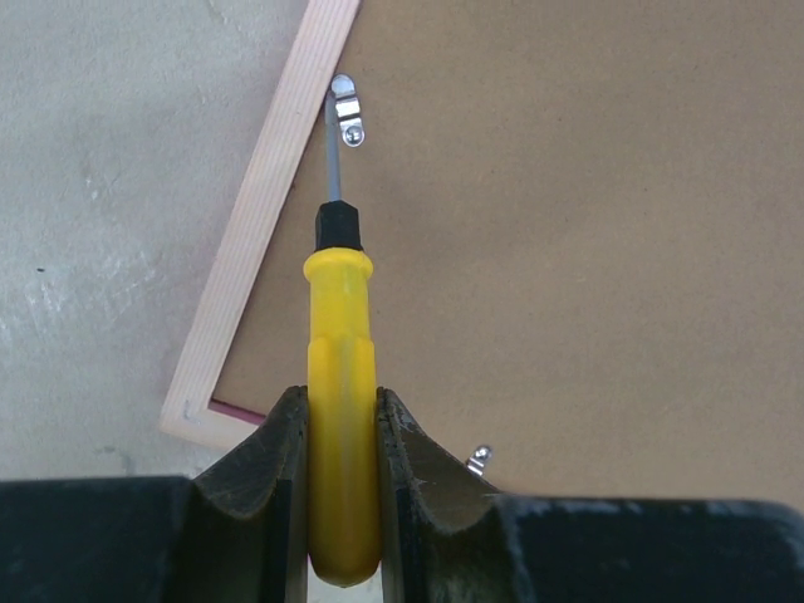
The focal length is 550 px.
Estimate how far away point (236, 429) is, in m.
0.218
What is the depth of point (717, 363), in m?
0.235
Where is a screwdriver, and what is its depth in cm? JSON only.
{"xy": [338, 266], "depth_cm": 12.9}
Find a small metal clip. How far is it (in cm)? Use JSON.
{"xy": [342, 87], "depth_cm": 19.1}
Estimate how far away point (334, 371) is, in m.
0.122
